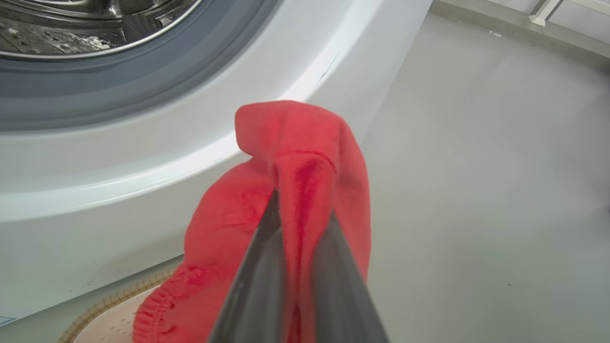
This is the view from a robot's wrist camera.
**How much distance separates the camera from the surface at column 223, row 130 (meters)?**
0.271

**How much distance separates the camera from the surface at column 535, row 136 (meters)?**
0.761

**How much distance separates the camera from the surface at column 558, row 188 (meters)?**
0.656

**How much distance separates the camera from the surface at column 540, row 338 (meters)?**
0.445

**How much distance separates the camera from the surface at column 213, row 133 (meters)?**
0.268

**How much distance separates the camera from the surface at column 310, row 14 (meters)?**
0.213

